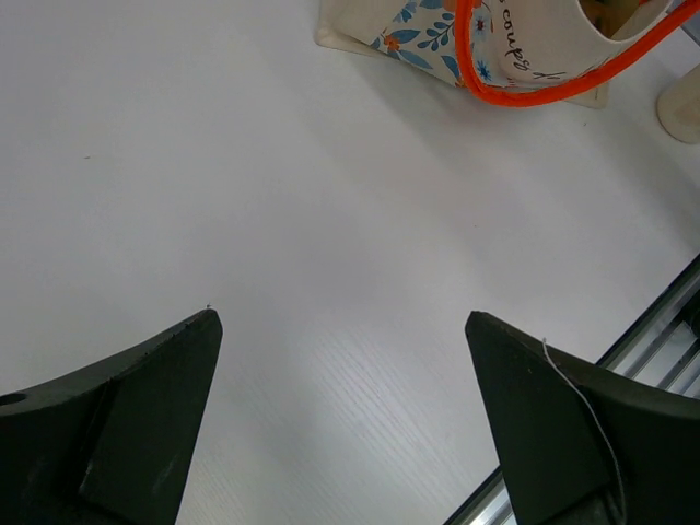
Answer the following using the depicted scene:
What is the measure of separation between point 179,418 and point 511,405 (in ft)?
0.287

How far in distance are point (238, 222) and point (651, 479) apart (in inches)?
14.10

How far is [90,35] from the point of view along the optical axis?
41.0cm

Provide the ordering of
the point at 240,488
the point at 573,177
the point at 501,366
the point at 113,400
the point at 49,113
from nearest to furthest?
the point at 113,400, the point at 501,366, the point at 240,488, the point at 49,113, the point at 573,177

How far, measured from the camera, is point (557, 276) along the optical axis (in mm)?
421

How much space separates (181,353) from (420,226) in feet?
1.065

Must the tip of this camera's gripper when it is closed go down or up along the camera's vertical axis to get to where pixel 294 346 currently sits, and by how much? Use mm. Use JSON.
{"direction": "down", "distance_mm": 48}

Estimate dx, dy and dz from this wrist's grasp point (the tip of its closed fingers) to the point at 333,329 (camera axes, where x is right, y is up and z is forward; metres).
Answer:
(-0.014, -0.035, 0.220)

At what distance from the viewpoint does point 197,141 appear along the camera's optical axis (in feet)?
1.301

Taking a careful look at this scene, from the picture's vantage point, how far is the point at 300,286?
375mm

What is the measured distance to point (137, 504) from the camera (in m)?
0.090

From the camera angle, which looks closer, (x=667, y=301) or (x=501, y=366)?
(x=501, y=366)

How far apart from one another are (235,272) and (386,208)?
153 millimetres

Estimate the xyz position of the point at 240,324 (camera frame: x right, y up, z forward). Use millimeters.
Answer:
(-93, -48, 357)

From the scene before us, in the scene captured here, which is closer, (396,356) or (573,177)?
(396,356)

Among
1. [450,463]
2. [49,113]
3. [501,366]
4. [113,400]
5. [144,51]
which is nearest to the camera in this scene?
[113,400]

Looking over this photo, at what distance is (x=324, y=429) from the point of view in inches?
13.58

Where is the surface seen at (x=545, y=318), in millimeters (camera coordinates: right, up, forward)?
(185, -50, 406)

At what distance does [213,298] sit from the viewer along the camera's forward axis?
0.359 meters

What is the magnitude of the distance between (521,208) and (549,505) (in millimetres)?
387

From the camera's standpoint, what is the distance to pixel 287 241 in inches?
15.13

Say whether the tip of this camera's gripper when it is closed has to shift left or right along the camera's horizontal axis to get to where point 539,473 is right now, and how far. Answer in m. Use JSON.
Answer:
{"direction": "right", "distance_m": 0.044}

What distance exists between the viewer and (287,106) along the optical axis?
0.424 m

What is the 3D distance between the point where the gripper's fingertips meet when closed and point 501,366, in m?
0.054

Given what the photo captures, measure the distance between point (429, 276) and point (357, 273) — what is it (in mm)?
68

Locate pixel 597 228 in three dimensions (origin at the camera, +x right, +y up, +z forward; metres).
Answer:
(0.260, 0.041, 0.446)
